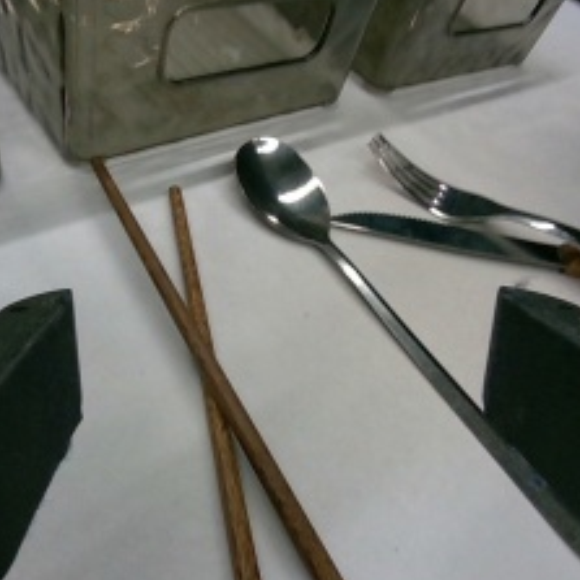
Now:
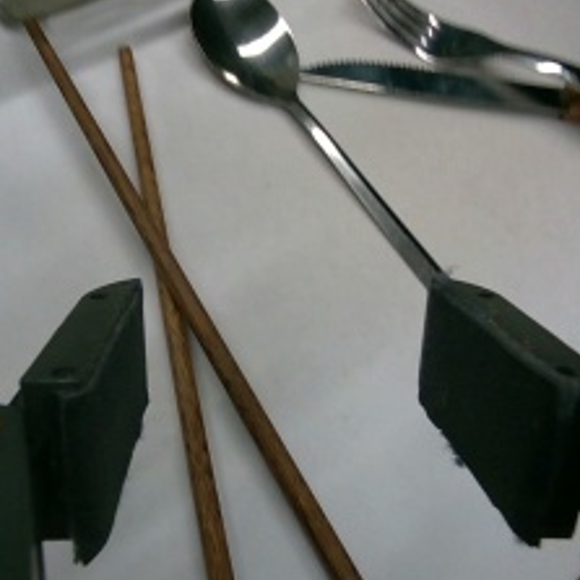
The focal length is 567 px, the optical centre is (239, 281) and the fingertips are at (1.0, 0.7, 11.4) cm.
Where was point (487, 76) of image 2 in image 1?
[493, 233]
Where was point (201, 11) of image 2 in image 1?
[245, 162]
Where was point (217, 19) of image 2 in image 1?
[259, 169]
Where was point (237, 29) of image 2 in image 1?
[277, 179]
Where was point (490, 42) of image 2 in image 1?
[493, 204]
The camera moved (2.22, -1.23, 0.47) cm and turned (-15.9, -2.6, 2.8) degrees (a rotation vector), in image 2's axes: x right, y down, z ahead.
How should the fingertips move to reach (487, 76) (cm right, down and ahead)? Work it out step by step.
Match in image 1: (493, 233)
Lens distortion: small
Corrected for the turn = (493, 233) rotated by (15.9, 2.6, -2.8) degrees = (537, 49)
Parallax in x = 537 − 487 = 50 px
Pixels from centre = 537 − 239 = 298 px
Depth = (focal length × move right − pixels from centre × move ahead) ÷ parallax = (567 × 2.22 − 298 × 0.47) ÷ 50 = (1258.74 − 140.06) ÷ 50 = 1118.68 ÷ 50 = 22.4 cm
Right of the camera = (x − centre x) × depth ÷ focal length = (487 − 239) × 22.4 ÷ 567 = 9.8 cm
Down from the camera = (y − centre y) × depth ÷ focal length = (76 − 281) × 22.4 ÷ 567 = -8.1 cm
Offset = (right, down, depth) − fingertips = (9.8, -8.1, 22.4) − (1.0, 0.7, 11.4) = (8.8, -8.8, 11.0) cm
Between the fingers? no
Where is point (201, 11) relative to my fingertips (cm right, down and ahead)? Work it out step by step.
Match in image 1: (245, 162)
Lens distortion: small
Corrected for the turn = (245, 162) rotated by (15.9, 2.6, -2.8) degrees = (262, -18)
Parallax in x = 262 − 201 = 61 px
Pixels from centre = 262 − 239 = 23 px
Depth = (focal length × move right − pixels from centre × move ahead) ÷ parallax = (567 × 2.22 − 23 × 0.47) ÷ 61 = (1258.74 − 10.81) ÷ 61 = 1247.93 ÷ 61 = 20.5 cm
Right of the camera = (x − centre x) × depth ÷ focal length = (201 − 239) × 20.5 ÷ 567 = -1.4 cm
Down from the camera = (y − centre y) × depth ÷ focal length = (11 − 281) × 20.5 ÷ 567 = -9.8 cm
Offset = (right, down, depth) − fingertips = (-1.4, -9.8, 20.5) − (1.0, 0.7, 11.4) = (-2.4, -10.5, 9.1) cm
Between the fingers? no
